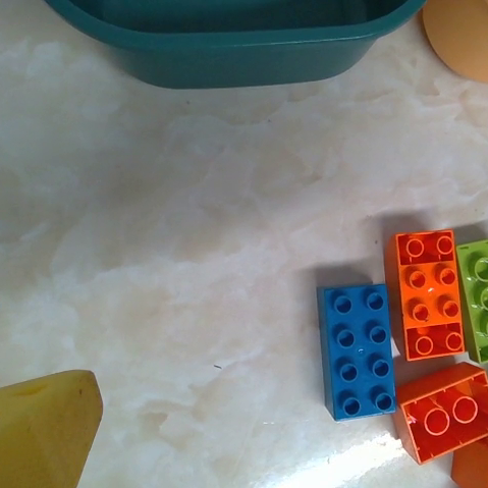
The real-world width of the blue lego is close to 3.3 centimetres.
Taking its longest dimension, the blue lego measures about 6.2 centimetres.
The estimated depth of the blue lego from the camera is 19.4 centimetres.
